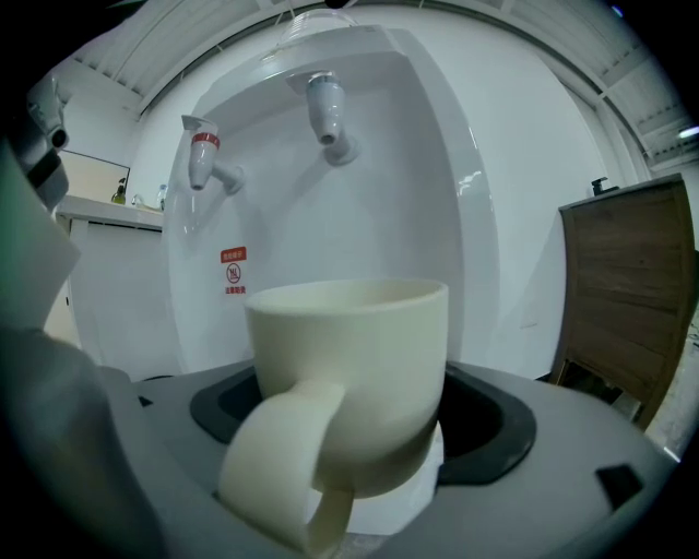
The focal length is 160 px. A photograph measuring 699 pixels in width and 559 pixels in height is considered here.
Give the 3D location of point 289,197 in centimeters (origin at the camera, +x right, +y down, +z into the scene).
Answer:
(-4.8, -6.4, 12.0)

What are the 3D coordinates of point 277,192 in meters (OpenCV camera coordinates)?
(-0.060, -0.071, 0.122)

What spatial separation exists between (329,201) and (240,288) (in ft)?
0.358

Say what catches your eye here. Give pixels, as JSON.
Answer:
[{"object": "red tap", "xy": [202, 152]}, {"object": "dark wooden cabinet", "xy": [629, 296]}, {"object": "cup", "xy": [354, 360]}, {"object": "blue-white tap", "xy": [324, 109]}]

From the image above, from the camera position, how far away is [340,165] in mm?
110

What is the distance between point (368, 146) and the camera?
0.344ft

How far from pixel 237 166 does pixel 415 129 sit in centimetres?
16.7

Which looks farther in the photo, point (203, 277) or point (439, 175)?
point (203, 277)

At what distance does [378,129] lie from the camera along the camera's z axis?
0.102 metres

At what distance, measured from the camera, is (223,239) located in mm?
136

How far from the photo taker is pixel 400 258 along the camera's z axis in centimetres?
10.6

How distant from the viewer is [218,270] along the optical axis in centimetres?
13.8

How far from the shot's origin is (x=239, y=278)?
0.134 m

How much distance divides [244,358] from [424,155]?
241mm

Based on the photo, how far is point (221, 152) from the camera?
5.26 inches

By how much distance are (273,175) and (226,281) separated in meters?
0.107

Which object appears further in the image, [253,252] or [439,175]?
[253,252]
